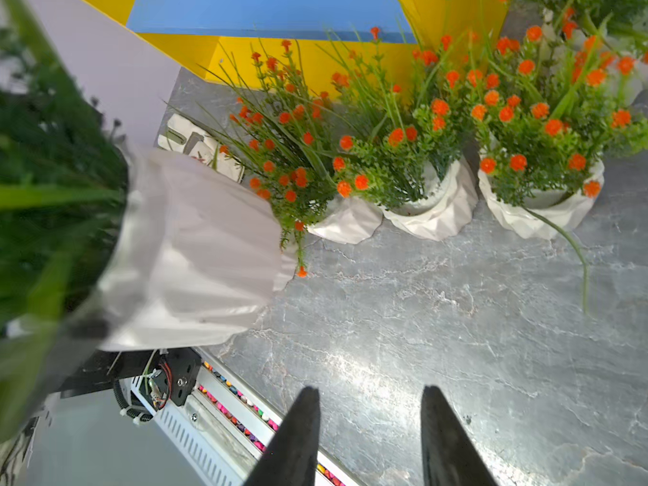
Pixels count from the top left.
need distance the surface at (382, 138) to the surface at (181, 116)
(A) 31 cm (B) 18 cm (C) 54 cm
(C)
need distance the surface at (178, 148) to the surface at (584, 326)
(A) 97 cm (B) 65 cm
(B)
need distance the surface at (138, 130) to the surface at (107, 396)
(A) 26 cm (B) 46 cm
(B)
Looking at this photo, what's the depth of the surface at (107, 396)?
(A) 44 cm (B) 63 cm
(B)
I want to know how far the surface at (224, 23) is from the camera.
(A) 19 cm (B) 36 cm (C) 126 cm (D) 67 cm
(B)
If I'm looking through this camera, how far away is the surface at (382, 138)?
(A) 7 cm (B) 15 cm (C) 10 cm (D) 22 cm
(D)
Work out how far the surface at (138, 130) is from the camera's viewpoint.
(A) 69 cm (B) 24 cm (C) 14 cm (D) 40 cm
(A)
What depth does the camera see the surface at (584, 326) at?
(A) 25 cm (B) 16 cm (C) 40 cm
(A)
